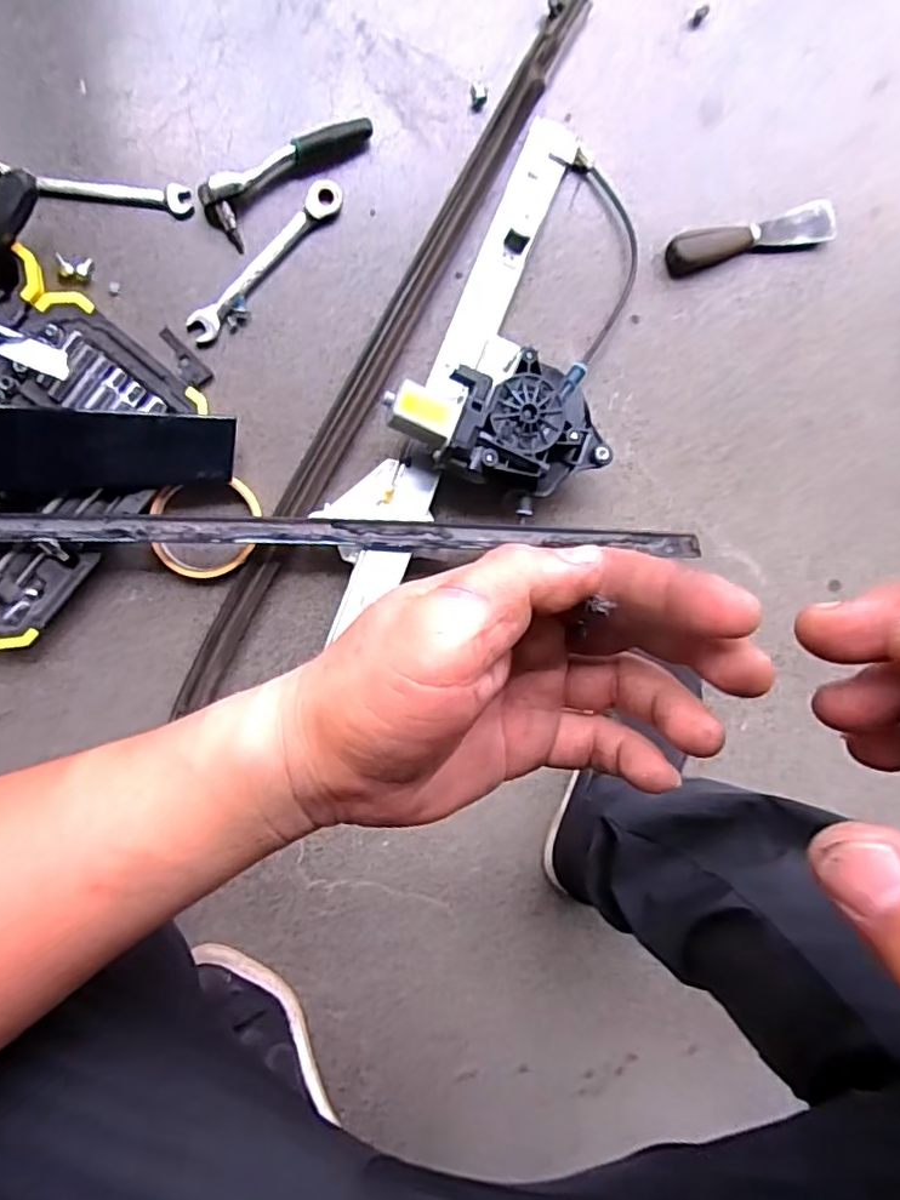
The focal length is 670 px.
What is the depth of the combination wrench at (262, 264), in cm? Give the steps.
Edges: (339, 185), (193, 342)
True size across the view ≈ 17.6 cm
Size in pixels = √((339 − 193)² + (342 − 185)²) = 214 px
Depth = focal length × true size ÷ size in pixels = 670 × 17.6 ÷ 214 = 55.1 cm
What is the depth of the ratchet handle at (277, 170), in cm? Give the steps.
Edges: (225, 236), (366, 117)
True size across the view ≈ 14.9 cm
Size in pixels = √((366 − 225)² + (236 − 117)²) = 185 px
Depth = focal length × true size ÷ size in pixels = 670 × 14.9 ÷ 185 = 54.0 cm
